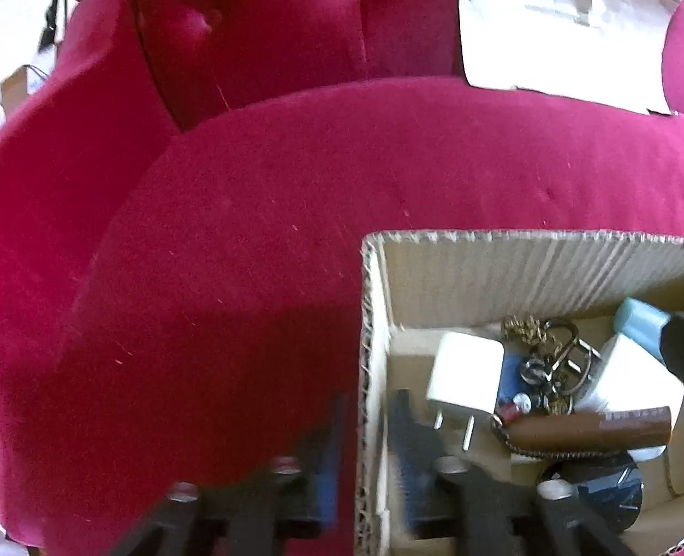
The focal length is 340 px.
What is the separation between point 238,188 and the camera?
328mm

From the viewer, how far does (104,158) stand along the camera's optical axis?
310 mm

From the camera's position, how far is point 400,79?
0.376 meters

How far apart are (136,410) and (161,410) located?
2.6cm

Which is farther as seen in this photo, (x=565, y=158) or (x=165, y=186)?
(x=165, y=186)

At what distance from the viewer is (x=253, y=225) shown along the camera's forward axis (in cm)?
29.2

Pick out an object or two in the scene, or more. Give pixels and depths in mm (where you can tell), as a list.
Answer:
- cardboard box [535,264]
- red velvet armchair [262,264]: 263 mm
- white plug charger [467,379]

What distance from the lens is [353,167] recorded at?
1.007ft

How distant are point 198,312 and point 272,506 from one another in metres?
0.210

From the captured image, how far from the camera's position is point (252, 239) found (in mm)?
281

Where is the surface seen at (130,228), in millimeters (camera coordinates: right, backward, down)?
(-244, -326, -62)

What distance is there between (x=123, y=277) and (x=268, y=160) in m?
0.196

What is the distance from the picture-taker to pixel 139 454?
0.185 metres

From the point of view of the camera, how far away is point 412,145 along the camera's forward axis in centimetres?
30.9

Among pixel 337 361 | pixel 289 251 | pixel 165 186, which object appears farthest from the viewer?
pixel 165 186

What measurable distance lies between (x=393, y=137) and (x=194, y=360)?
278 mm

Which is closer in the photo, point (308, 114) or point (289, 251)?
point (289, 251)

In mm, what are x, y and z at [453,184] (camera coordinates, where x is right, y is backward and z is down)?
(93, -266, -81)
